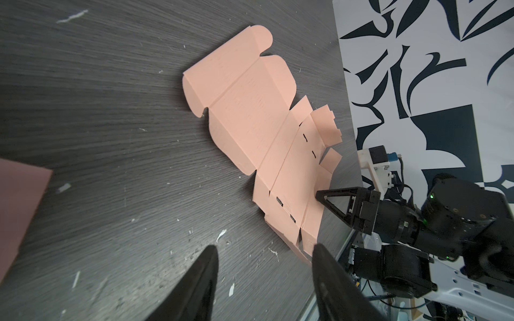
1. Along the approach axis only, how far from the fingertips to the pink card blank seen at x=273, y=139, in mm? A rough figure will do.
206
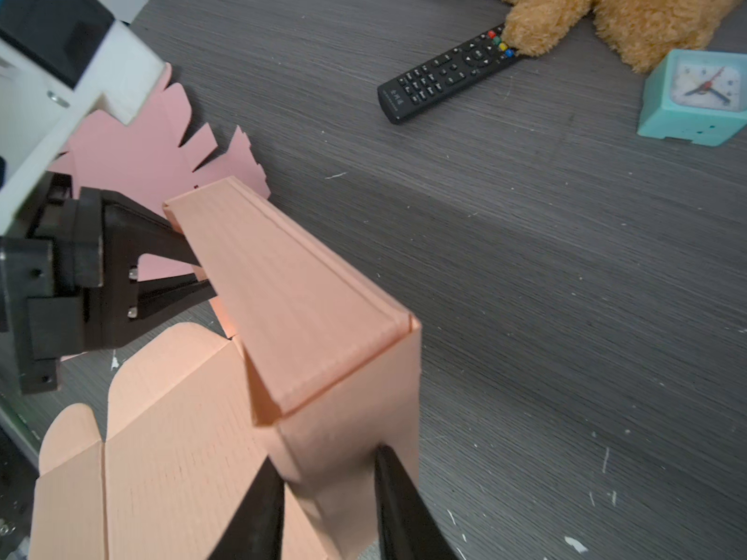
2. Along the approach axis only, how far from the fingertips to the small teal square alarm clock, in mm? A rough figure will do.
223
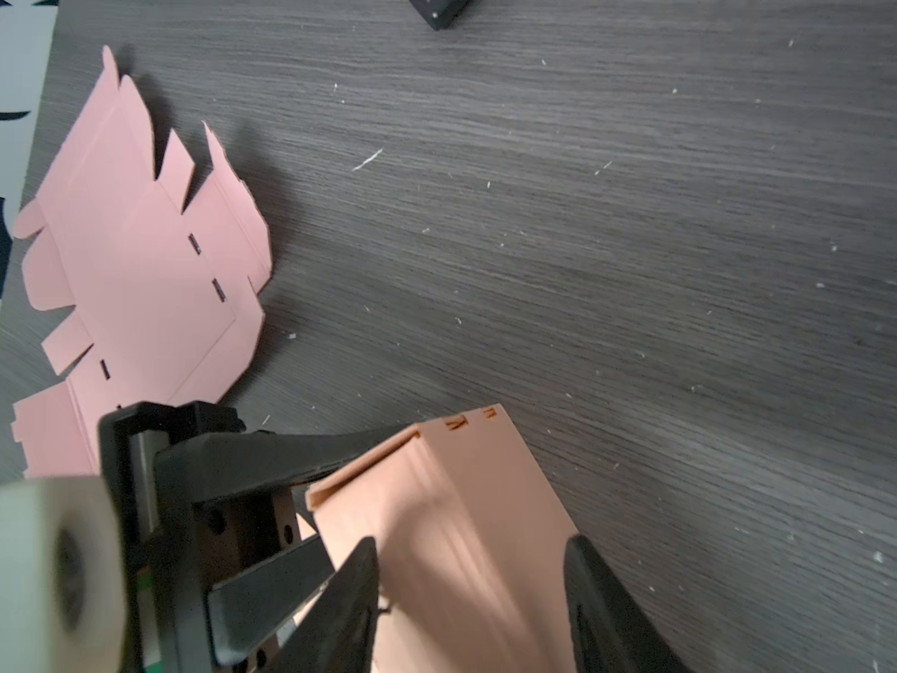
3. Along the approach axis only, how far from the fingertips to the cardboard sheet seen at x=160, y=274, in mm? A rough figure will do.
232
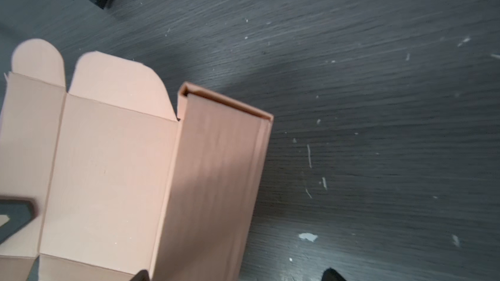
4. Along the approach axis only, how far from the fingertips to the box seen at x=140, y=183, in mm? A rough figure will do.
90
